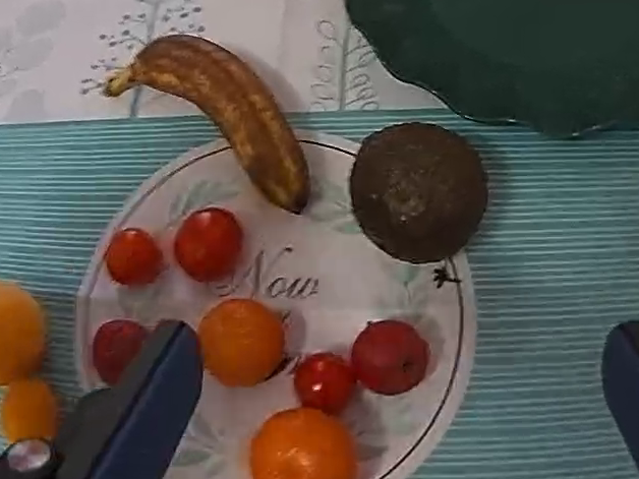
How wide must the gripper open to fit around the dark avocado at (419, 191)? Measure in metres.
0.059 metres
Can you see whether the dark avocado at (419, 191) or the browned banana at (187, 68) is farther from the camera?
The browned banana
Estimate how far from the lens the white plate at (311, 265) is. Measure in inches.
11.9 inches
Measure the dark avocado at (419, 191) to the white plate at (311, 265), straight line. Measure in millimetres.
77 millimetres
